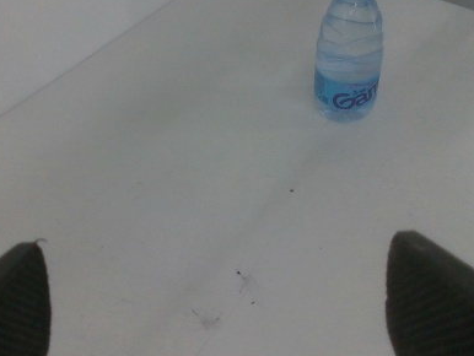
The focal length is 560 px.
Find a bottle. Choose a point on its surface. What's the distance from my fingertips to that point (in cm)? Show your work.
Where the fingertips would meet: at (219, 279), depth ≈ 11.9 cm
Bottle: at (349, 55), depth ≈ 51.6 cm
Ahead = object depth - fingertip depth = 51.6 - 11.9 = 39.7 cm
Right of the fingertips ≈ 13.3 cm
Down from the fingertips ≈ -10.4 cm
Distance = sqrt(ahead^2 + right^2 + down^2) = sqrt(39.7^2 + 13.3^2 + (-10.4)^2) = 43.1 cm
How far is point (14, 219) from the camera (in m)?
0.571
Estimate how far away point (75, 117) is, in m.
0.667
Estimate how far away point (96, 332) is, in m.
0.468
